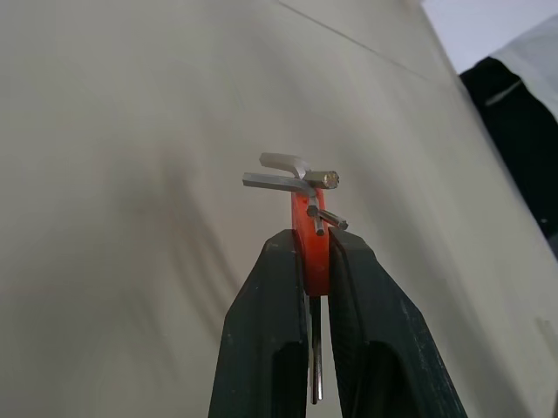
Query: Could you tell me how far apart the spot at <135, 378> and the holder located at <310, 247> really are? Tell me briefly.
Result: Best guess: 0.064 m.
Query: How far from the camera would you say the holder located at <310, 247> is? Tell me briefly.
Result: Roughly 0.083 m from the viewpoint.
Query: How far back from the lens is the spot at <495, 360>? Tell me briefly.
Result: Roughly 0.269 m.
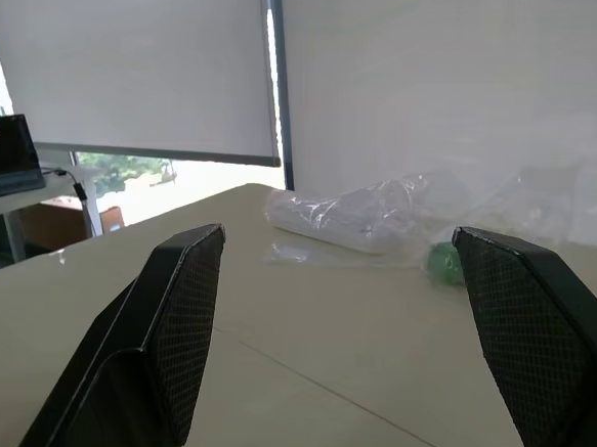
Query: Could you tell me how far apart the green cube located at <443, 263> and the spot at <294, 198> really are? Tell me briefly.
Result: Best guess: 0.267 m.
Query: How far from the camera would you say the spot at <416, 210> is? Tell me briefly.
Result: Roughly 0.554 m from the viewpoint.
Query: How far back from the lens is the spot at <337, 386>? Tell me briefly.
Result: Roughly 0.320 m.
